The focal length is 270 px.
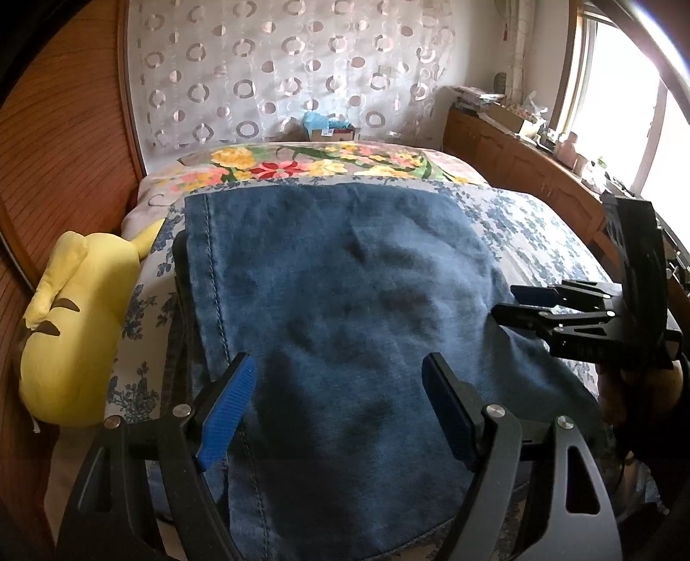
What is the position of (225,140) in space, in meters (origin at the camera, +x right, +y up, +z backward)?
(-0.773, 1.037, -1.519)

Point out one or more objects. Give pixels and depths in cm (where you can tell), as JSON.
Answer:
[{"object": "cluttered wooden cabinet", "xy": [518, 160], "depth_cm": 121.4}, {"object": "yellow plush toy", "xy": [73, 328]}, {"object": "bright floral blanket", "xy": [302, 166], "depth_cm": 91.8}]

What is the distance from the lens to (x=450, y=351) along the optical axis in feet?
0.47

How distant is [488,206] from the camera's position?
1.155ft

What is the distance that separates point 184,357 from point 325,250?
0.12m

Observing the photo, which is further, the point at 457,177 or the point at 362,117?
the point at 362,117

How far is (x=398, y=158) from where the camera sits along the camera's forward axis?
111.3 centimetres

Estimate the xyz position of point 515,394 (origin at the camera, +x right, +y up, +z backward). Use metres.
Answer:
(0.114, -0.066, -0.137)

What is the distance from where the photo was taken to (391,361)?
13.5 cm

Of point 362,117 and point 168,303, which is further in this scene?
point 362,117

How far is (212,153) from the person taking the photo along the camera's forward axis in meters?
0.94

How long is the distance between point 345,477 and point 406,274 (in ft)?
0.40

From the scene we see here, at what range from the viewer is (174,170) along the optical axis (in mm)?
790

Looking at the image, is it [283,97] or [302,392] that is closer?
[302,392]

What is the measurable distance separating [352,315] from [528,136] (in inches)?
73.99

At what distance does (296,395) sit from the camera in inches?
4.73

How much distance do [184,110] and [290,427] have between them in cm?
196.6

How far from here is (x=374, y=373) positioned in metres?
0.13
